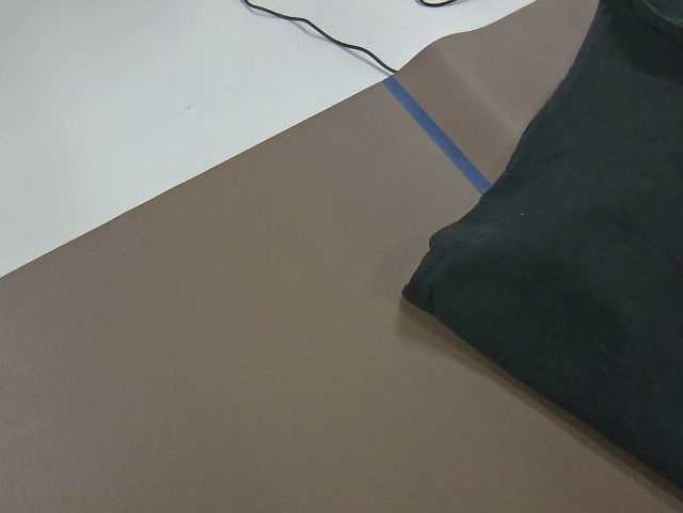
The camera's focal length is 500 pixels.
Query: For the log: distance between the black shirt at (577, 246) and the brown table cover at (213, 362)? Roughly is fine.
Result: 235 mm
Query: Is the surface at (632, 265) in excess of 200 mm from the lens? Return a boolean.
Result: true
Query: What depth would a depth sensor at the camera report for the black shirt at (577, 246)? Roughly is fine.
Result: 300 mm
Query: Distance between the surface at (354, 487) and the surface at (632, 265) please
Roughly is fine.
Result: 211 mm
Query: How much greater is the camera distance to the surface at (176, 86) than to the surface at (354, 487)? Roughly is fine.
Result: 321 mm
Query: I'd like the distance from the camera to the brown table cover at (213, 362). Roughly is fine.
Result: 313 mm
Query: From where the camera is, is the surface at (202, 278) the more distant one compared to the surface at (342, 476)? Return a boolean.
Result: true
